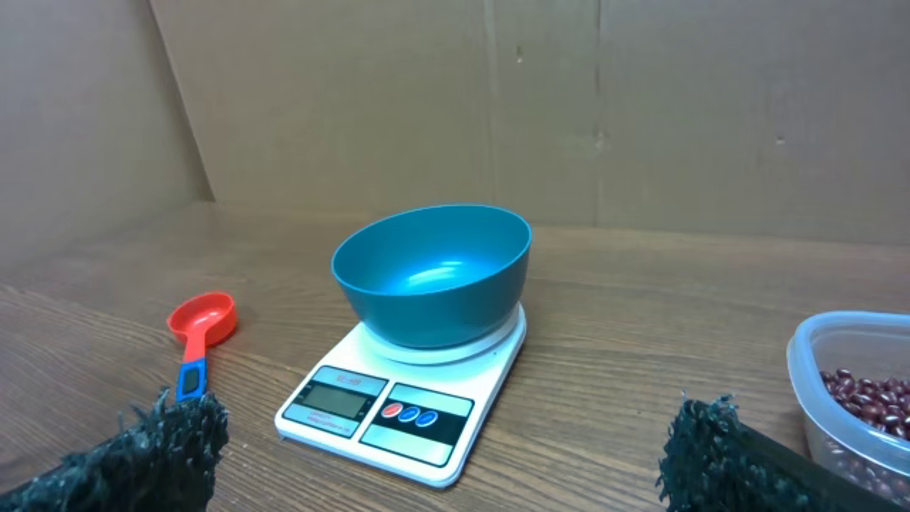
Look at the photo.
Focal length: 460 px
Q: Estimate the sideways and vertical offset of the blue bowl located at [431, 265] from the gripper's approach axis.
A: 22 millimetres to the left, 133 millimetres down
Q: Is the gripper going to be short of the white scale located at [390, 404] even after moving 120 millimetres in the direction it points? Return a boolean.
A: True
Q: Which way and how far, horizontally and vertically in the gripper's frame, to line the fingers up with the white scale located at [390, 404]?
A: 46 millimetres to the left, 172 millimetres down
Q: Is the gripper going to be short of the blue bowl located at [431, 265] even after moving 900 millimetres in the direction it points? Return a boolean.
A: False
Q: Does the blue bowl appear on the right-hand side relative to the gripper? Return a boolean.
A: False
